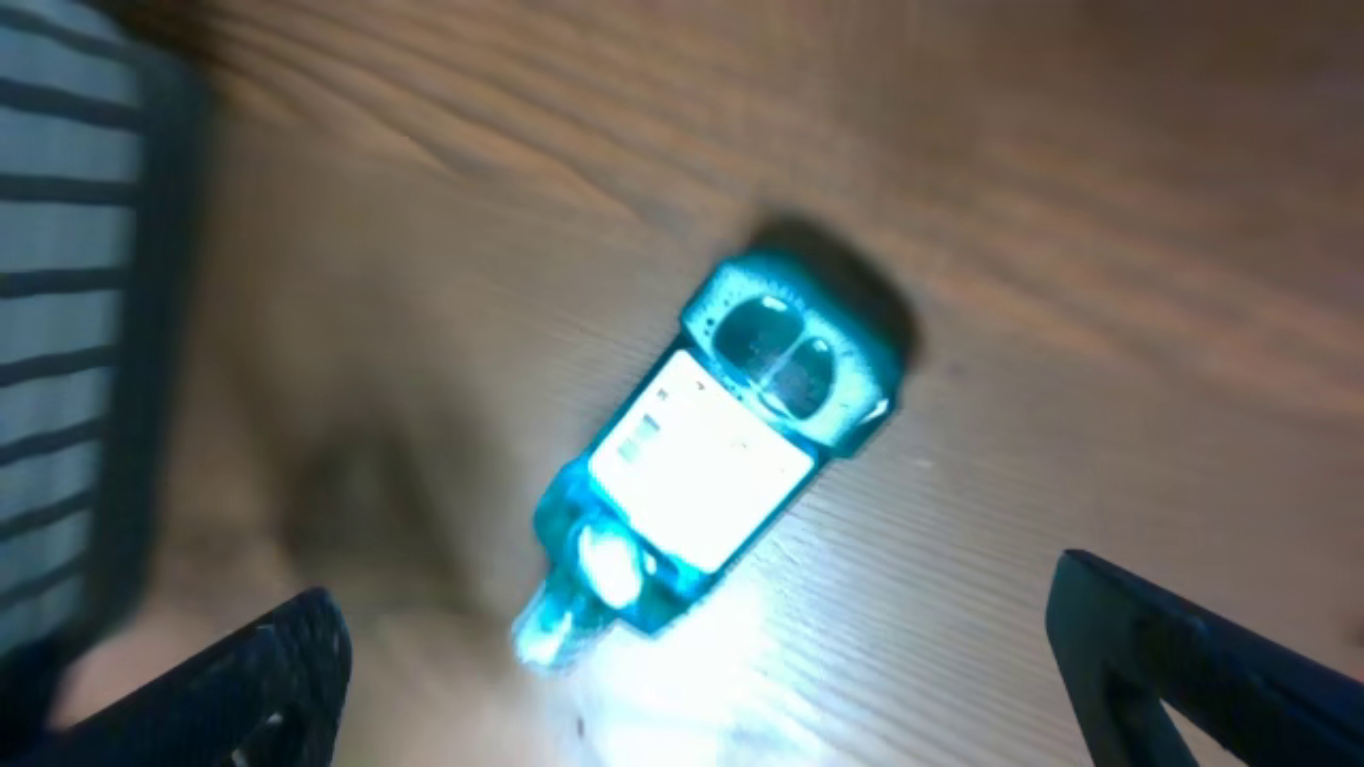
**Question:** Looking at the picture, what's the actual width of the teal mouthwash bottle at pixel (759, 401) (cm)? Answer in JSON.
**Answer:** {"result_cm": 6.1}

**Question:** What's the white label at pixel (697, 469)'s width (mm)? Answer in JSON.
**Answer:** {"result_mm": 56}

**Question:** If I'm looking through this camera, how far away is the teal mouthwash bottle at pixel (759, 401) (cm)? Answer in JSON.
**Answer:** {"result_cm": 21.8}

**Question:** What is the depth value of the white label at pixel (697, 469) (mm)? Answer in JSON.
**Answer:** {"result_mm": 227}

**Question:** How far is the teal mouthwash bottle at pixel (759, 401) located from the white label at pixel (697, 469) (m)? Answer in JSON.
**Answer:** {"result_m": 0.031}

